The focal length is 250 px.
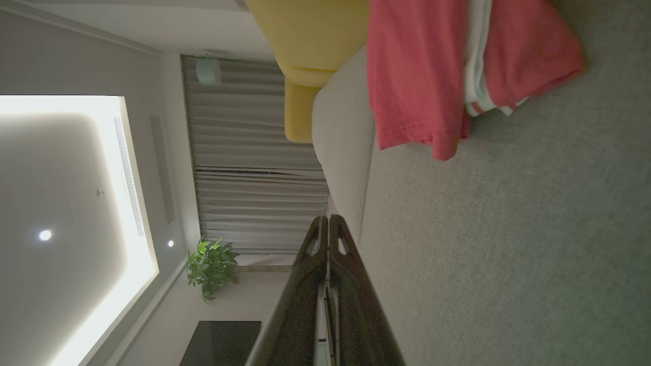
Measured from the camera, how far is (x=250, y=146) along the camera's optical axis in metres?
3.618

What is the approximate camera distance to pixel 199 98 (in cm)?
333.2

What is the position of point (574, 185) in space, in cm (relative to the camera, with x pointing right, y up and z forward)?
(10.7, 0.7, 10.4)

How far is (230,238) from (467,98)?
4398 millimetres

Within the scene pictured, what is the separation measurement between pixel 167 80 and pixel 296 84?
6.450ft

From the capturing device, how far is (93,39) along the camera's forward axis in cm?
207.4

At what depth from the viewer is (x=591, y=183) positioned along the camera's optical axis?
9.7 centimetres

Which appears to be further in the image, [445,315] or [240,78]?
[240,78]

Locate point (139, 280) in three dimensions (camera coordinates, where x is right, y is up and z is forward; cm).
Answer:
(-237.7, -98.9, 313.1)

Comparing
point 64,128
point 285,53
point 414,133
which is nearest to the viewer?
point 414,133

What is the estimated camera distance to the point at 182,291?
3379 mm

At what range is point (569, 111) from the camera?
106 mm

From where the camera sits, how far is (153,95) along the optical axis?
3044 millimetres

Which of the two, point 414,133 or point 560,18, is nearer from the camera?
point 560,18

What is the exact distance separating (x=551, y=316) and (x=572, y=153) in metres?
0.075

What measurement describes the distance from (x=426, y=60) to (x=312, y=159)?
3635 mm

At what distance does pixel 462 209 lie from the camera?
0.554 feet
